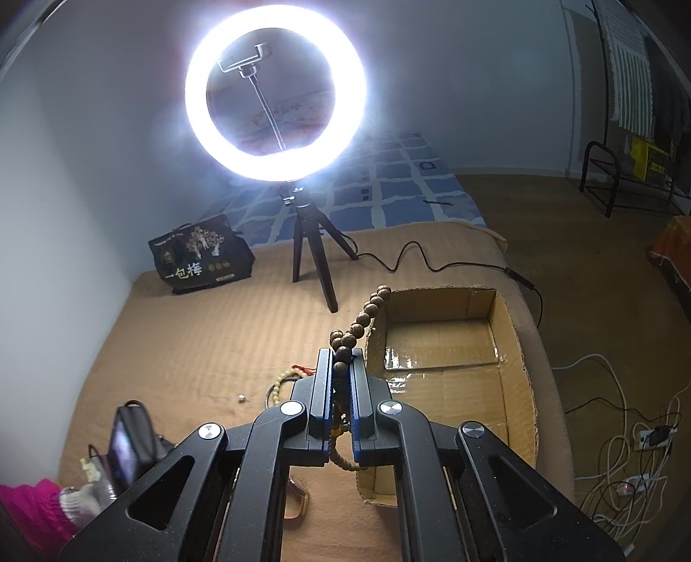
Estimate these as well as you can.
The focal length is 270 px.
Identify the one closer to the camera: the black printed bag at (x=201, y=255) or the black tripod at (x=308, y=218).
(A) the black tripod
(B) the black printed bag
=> A
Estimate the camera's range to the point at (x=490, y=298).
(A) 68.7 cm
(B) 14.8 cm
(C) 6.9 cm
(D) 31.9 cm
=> D
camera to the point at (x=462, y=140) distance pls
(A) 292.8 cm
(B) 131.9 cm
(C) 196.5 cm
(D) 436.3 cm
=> B
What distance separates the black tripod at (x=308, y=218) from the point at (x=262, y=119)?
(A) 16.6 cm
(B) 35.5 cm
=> A
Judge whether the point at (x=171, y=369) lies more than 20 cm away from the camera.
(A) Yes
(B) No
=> A
